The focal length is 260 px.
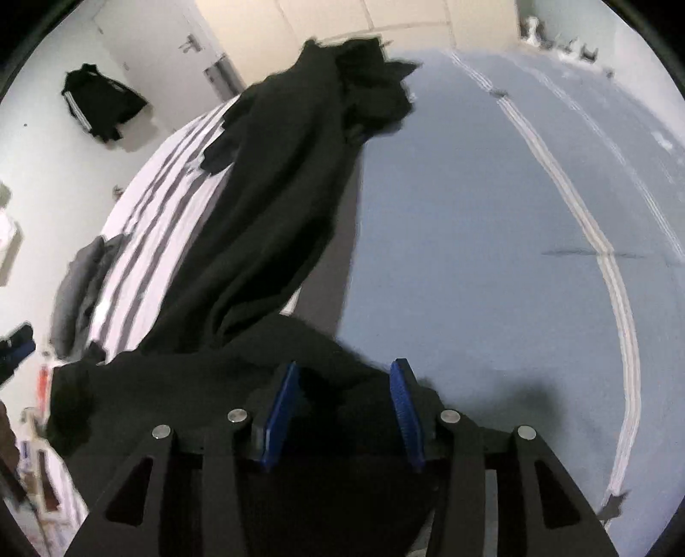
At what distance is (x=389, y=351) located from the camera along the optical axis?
0.566 feet

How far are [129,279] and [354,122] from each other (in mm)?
440

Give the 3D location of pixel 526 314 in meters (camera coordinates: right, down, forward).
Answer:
(0.131, 0.014, 0.154)

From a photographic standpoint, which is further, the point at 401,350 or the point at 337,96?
the point at 337,96

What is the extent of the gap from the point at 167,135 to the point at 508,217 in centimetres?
296.5

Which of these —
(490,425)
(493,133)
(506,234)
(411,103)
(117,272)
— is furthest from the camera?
(117,272)

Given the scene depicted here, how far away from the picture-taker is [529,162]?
0.716ft

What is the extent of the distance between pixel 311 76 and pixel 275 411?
41.3 cm

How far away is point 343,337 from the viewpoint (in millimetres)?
187

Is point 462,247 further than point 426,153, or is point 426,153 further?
point 426,153

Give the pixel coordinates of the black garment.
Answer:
[274, 205]

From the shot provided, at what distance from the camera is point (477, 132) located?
0.865 feet

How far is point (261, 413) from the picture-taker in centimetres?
7.8

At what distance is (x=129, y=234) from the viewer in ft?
1.478

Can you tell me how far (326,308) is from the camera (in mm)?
202

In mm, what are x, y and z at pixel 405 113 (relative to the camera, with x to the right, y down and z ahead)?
(93, -268, 314)

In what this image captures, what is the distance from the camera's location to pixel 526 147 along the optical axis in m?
0.229

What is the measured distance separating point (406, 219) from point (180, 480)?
0.759 feet
